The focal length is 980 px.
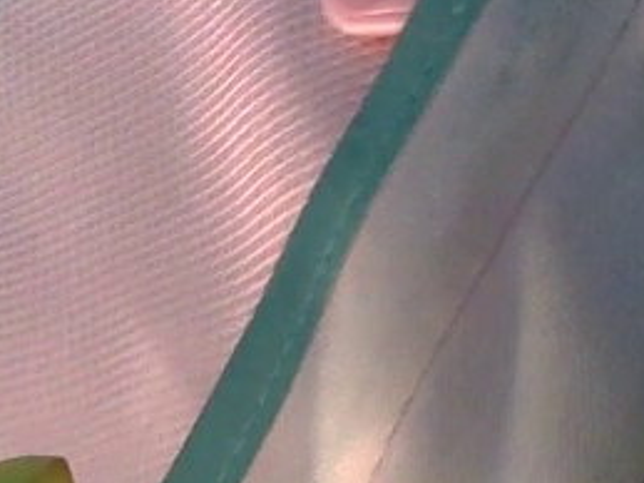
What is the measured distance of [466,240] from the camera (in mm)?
114

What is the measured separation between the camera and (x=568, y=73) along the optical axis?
113 mm

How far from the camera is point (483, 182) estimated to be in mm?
113

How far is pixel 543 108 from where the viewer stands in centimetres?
11.3

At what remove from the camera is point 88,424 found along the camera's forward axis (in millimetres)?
150

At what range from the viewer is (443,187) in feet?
0.37
